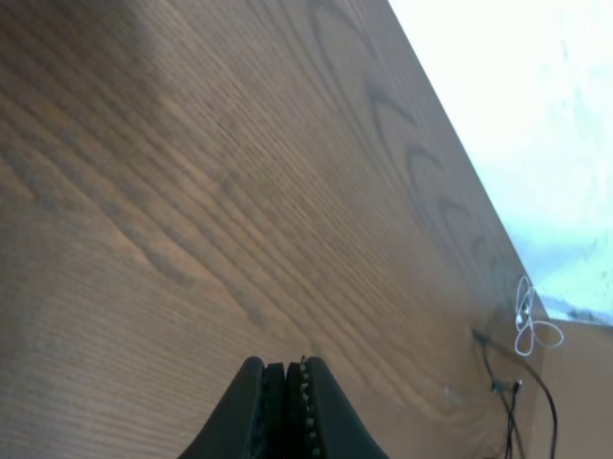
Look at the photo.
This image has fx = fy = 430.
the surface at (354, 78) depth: 397 millimetres
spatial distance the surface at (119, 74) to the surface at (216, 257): 124 millimetres
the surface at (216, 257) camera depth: 284 millimetres
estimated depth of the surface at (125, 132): 232 millimetres
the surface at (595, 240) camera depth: 703 millimetres
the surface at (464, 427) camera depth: 648 millimetres
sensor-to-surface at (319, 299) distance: 370 millimetres
